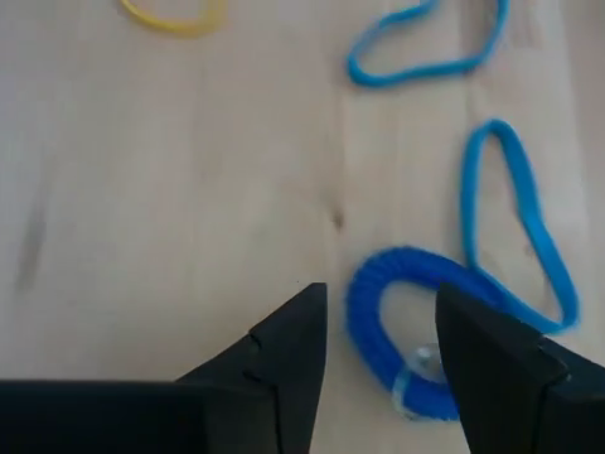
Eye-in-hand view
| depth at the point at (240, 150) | 133 mm |
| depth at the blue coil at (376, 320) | 123 mm |
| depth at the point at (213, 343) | 122 mm |
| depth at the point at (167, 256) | 125 mm |
